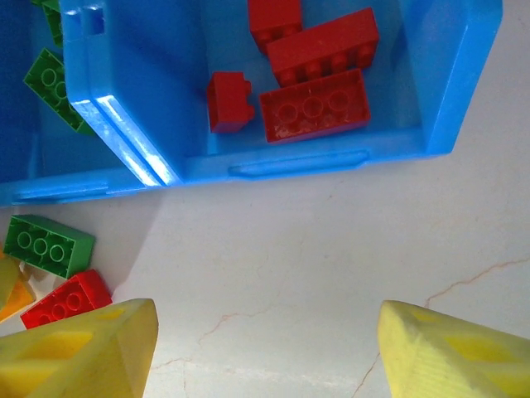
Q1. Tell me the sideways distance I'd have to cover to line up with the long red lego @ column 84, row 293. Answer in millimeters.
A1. Left: 138mm.

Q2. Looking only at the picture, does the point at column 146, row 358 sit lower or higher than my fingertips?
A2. Lower.

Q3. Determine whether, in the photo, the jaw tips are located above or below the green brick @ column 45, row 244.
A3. Below.

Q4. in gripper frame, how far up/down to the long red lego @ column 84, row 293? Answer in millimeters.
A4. Down: 101mm.

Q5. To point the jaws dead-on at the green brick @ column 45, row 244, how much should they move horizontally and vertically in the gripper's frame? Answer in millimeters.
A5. Left: 175mm, down: 74mm.

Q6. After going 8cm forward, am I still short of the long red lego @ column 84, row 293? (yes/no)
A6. Yes.

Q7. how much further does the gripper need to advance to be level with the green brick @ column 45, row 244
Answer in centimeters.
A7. Around 14.0cm.

